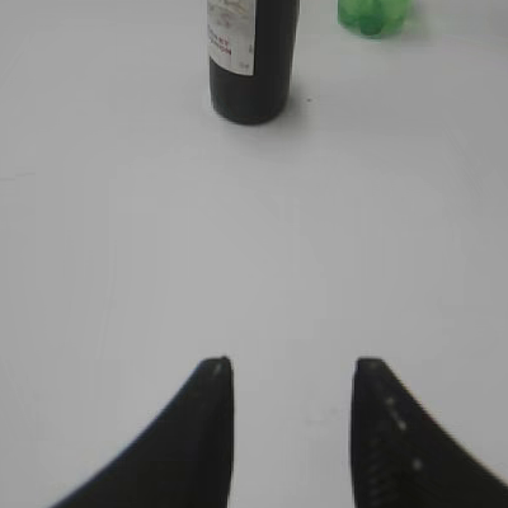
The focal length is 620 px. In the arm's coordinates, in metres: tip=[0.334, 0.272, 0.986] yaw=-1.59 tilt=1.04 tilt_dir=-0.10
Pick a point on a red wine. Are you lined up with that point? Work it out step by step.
Red wine: pixel (250, 32)
Spot straight below the gripper: below the image
Gap right in the image ≈ -0.010 m
Gap up in the image ≈ 0.300 m
Image right, in the arm's axes = (cos(yaw), sin(yaw)) = (cos(-1.59), sin(-1.59)) = (-0.019, -1.000)
Image up, in the arm's axes = (-sin(yaw), cos(yaw)) = (1.000, -0.019)
Move = gap right × image right + gap up × image up = -0.010 × (-0.019, -1.000) + 0.300 × (1.000, -0.019) = (0.300, 0.004) m
Target = tip + move = (0.334, 0.272) + (0.300, 0.004) = (0.634, 0.276) m
Length of the move = √(0.300² + 0.004²) = 0.300 m
Lined up (within 0.02 m)? 0.300 ≥ 0.02, so no
